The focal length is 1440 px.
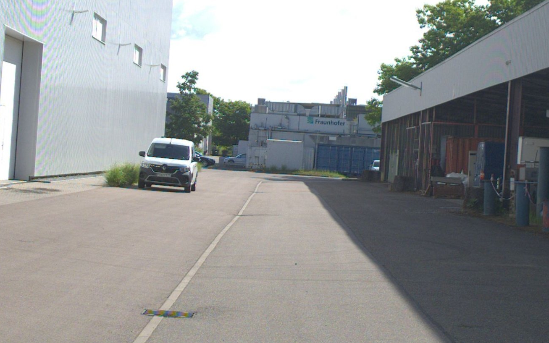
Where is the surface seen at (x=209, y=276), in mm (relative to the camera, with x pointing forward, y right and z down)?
(18012, -816, 1310)

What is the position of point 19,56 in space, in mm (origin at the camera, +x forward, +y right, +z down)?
(43387, -7711, -3465)

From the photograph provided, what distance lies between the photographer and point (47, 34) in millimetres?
44128

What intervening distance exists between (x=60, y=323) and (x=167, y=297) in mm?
3259

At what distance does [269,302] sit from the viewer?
15058 millimetres

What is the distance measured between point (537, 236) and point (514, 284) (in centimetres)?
1331

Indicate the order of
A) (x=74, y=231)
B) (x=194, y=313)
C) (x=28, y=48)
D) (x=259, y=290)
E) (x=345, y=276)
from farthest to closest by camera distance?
(x=28, y=48) > (x=74, y=231) > (x=345, y=276) > (x=259, y=290) > (x=194, y=313)

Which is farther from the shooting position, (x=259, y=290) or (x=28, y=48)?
(x=28, y=48)

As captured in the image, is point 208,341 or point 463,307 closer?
point 208,341

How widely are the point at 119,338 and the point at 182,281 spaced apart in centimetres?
537

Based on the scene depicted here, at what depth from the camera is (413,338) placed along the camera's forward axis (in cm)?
1221

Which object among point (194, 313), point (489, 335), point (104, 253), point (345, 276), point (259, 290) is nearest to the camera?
point (489, 335)

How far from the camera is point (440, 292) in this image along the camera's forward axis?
16499 millimetres

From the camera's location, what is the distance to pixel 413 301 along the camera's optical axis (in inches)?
606

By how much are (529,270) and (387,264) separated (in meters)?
2.00

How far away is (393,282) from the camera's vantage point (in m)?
17.6

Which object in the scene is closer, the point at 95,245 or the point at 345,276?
the point at 345,276

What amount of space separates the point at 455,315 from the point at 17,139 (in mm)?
31422

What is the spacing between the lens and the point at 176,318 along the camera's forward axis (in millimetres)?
13577

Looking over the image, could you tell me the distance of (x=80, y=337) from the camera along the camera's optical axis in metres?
11.5

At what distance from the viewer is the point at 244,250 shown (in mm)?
22840

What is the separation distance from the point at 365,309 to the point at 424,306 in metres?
0.80

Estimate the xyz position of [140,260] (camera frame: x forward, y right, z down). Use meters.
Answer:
(19.39, -1.81, 1.19)
